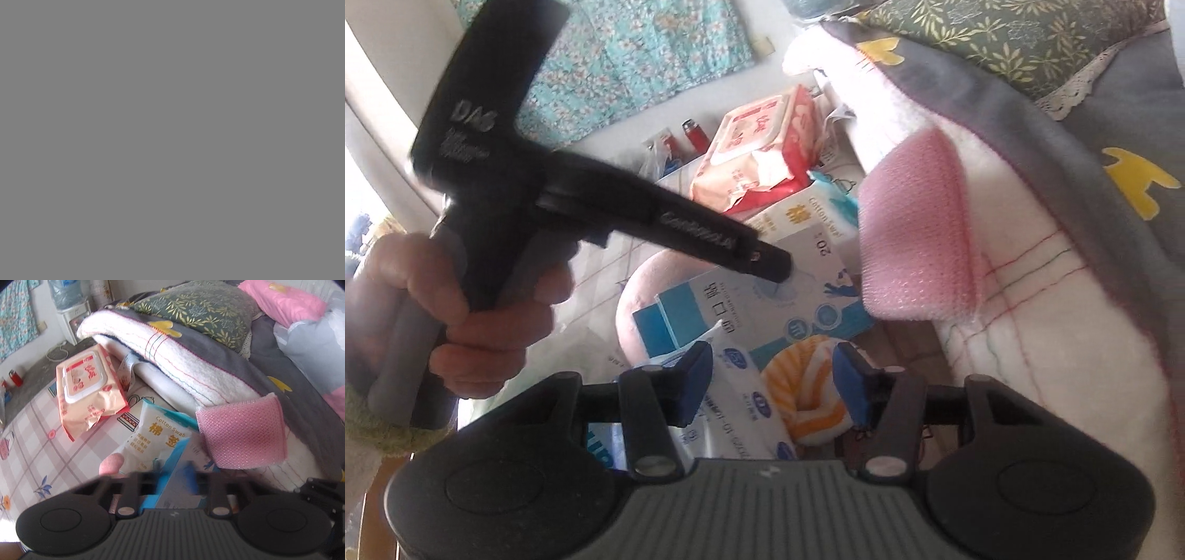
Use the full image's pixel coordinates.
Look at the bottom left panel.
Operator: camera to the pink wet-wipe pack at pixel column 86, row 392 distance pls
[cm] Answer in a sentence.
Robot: Relative to the camera, the pink wet-wipe pack at pixel column 86, row 392 sits at a depth of 20.6 centimeters.
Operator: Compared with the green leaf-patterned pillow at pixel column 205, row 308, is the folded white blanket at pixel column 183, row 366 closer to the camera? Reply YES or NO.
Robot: YES.
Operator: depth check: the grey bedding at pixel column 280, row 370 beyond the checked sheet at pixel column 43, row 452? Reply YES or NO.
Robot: YES.
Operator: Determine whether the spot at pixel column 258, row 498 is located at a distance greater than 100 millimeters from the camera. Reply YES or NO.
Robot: NO.
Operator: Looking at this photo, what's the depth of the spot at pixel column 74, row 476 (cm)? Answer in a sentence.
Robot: The distance from the camera to the spot at pixel column 74, row 476 is 19.9 centimeters.
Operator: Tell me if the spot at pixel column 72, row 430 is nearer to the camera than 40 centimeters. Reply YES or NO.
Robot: YES.
